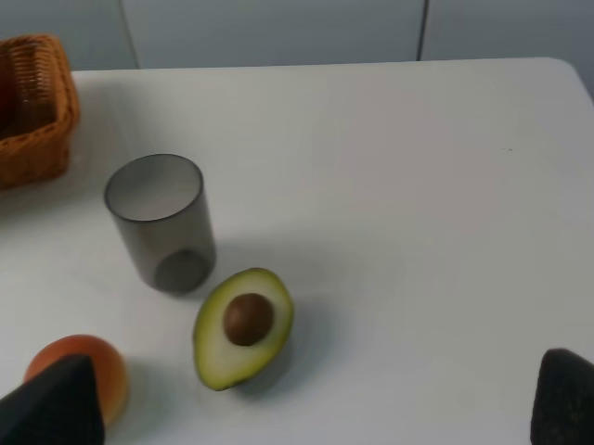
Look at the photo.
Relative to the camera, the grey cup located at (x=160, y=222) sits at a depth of 38.1 centimeters.
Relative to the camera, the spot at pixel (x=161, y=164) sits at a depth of 42.0 centimeters.
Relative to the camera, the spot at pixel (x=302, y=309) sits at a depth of 44.5 centimeters.
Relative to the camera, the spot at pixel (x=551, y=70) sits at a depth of 66.0 centimeters.
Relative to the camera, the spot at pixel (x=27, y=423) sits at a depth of 9.2 centimeters.
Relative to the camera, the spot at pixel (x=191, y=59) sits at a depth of 78.6 centimeters.
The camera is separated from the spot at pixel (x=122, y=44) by 77.7 centimeters.
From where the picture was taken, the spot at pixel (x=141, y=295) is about 45.5 centimeters away.
